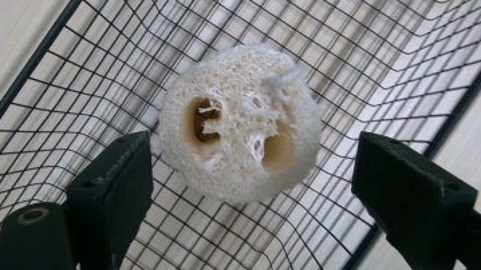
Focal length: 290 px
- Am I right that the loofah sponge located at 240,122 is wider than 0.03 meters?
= yep
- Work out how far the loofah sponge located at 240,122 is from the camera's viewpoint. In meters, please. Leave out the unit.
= 0.106
